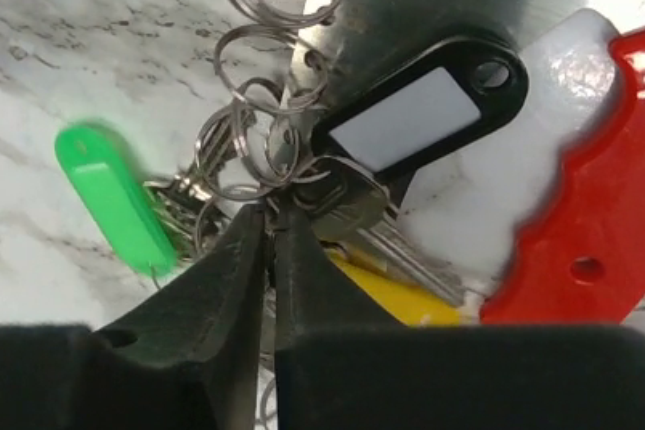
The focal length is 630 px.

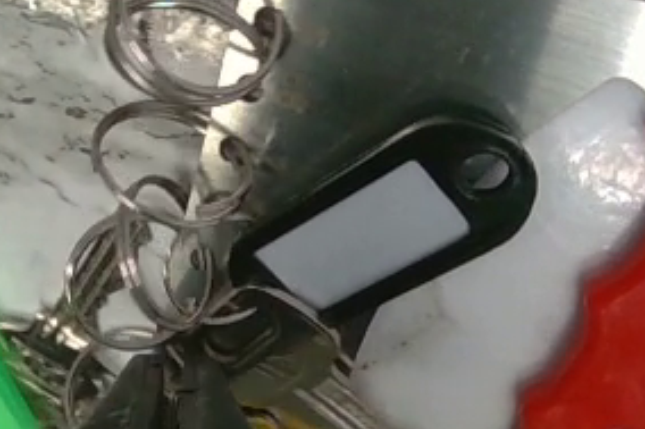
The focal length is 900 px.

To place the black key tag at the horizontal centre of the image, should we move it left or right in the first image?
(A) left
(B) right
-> (A)
